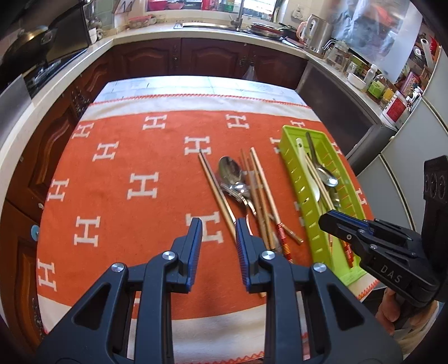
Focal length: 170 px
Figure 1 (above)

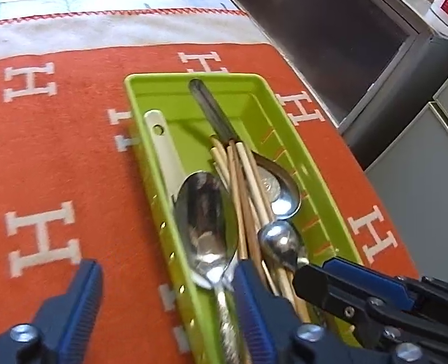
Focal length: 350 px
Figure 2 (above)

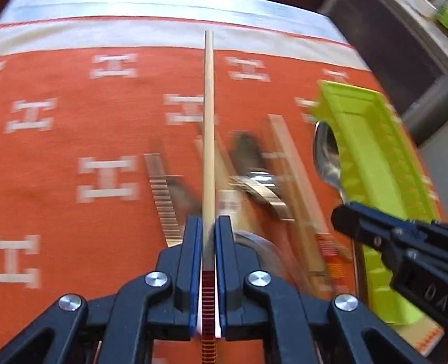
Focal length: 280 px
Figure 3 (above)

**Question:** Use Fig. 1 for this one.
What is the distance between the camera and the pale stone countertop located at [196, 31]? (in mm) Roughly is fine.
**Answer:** approx. 603 millimetres

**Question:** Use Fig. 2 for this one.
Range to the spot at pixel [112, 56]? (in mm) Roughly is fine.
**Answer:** approx. 304 millimetres

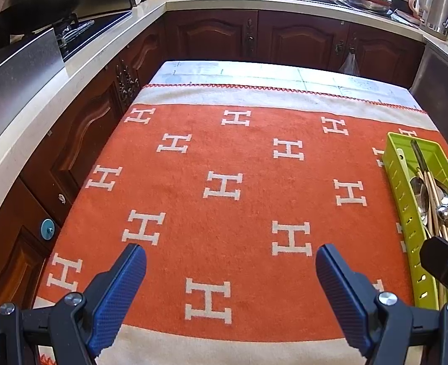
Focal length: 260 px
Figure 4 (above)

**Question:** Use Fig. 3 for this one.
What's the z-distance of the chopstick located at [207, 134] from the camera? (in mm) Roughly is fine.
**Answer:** approx. 143 millimetres

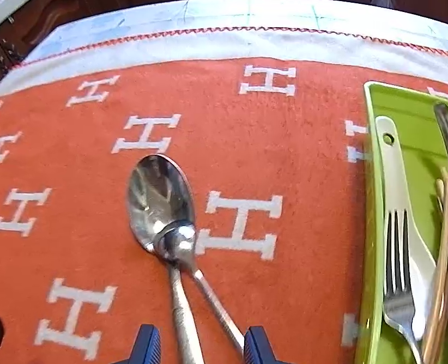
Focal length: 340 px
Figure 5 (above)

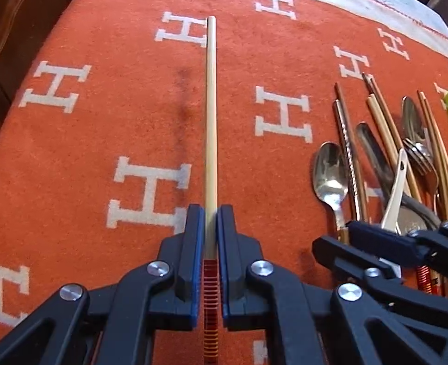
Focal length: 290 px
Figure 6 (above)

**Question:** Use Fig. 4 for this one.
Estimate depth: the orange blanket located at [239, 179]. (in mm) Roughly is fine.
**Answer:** approx. 343 millimetres

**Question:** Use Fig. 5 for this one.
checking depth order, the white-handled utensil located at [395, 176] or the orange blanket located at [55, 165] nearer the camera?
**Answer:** the white-handled utensil

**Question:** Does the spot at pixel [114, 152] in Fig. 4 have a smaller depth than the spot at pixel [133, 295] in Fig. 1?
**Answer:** no

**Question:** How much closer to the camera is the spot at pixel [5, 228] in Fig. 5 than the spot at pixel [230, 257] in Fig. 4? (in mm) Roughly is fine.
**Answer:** 52 millimetres

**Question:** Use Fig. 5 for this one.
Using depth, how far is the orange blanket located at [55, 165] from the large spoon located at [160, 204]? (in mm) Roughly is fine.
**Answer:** approx. 124 millimetres

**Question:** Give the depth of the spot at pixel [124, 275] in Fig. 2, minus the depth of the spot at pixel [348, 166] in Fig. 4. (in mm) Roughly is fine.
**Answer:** -156 millimetres

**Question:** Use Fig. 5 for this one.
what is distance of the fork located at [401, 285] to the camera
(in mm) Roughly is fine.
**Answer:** approx. 144 millimetres

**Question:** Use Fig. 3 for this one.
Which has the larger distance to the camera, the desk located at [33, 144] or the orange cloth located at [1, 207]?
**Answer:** the desk

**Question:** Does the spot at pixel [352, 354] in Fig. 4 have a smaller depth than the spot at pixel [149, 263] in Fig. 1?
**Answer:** no

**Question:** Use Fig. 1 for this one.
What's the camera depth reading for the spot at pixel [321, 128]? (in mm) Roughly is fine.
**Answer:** approx. 424 millimetres

